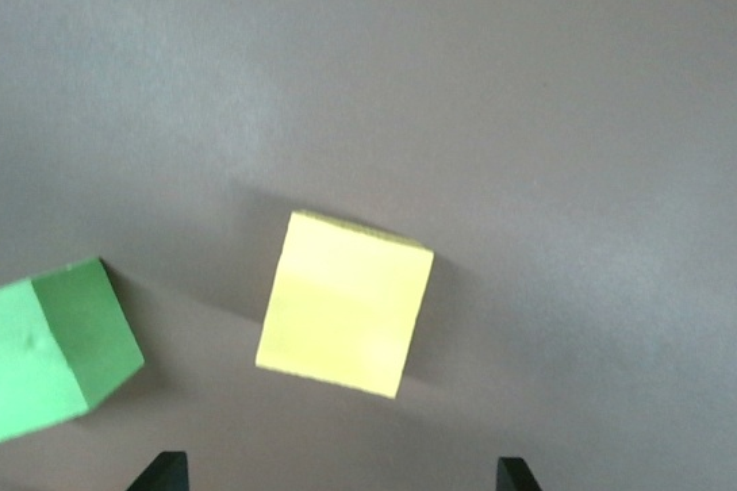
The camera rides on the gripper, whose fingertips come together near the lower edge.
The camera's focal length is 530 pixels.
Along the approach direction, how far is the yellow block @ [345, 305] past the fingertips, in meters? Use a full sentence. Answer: Counting only the direction the gripper points, the yellow block @ [345, 305] is ahead of the jaw tips by 0.05 meters.
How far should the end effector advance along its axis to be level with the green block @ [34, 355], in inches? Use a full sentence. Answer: The fingertips would draw level with the green block @ [34, 355] after a forward move of 2 inches.
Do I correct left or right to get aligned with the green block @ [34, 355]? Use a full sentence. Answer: In this image, the green block @ [34, 355] sits on the gripper's left.
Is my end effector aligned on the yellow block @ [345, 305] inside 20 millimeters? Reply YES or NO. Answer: NO
